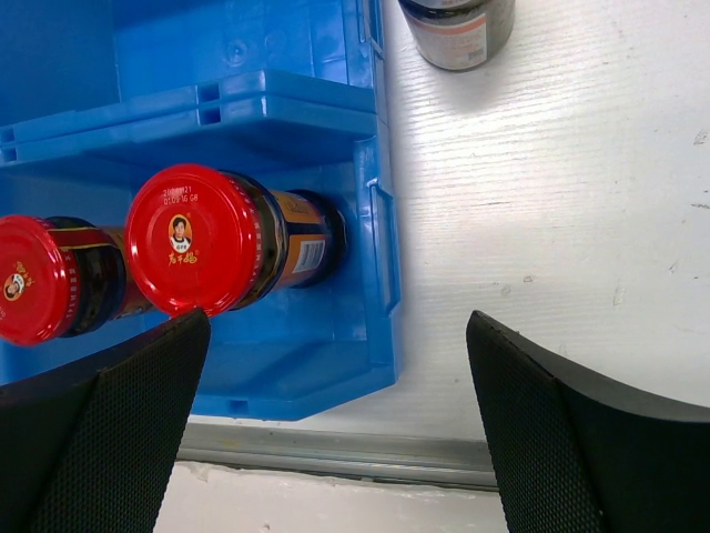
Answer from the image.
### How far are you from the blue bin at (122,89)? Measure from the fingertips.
31.5 centimetres

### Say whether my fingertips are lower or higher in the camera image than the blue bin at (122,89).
lower

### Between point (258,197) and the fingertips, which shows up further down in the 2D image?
the fingertips

